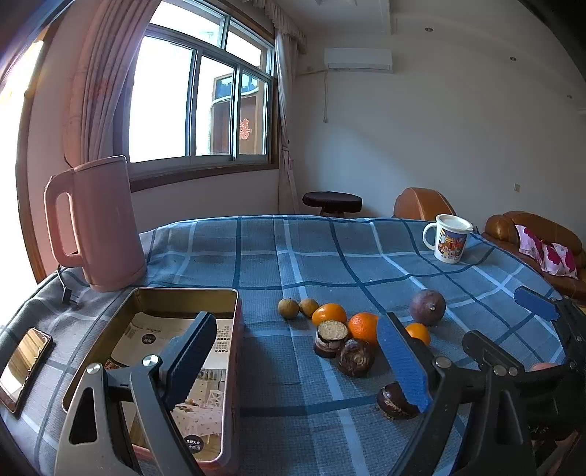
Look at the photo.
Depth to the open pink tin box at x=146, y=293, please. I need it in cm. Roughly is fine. Looks like 24 centimeters.
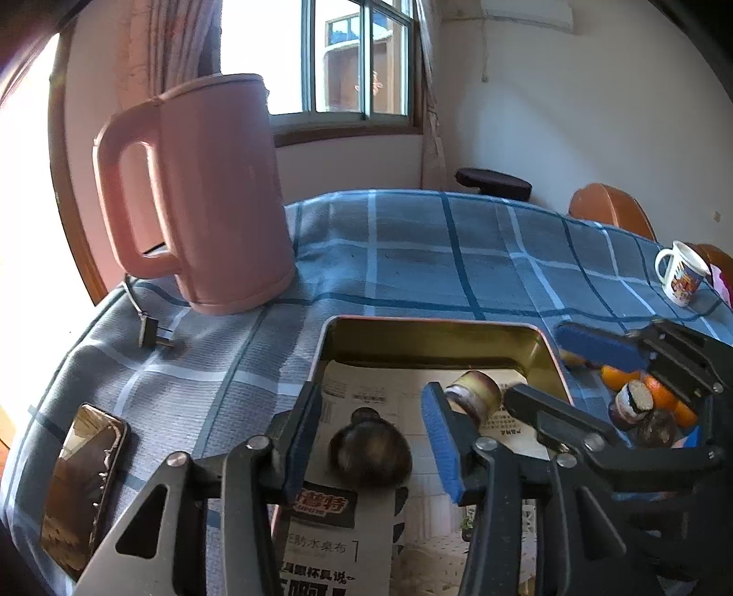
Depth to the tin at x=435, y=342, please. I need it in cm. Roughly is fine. Looks like 19 centimeters.
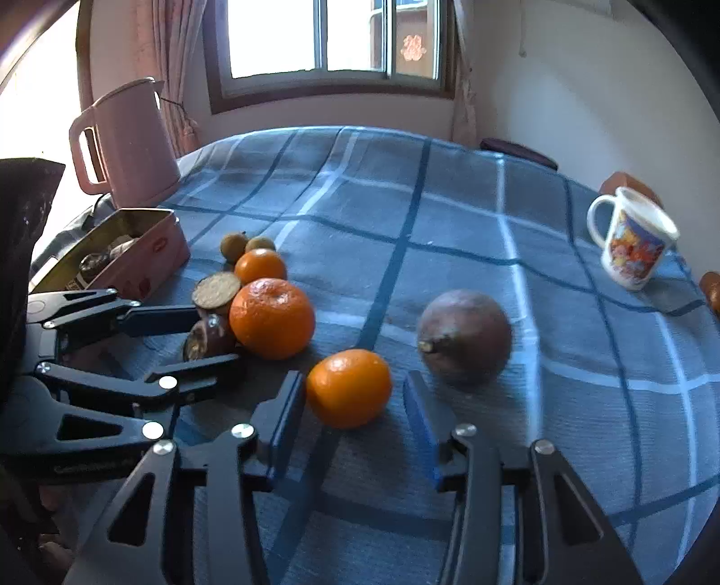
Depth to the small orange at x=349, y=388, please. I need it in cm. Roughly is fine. Looks like 10 centimeters.
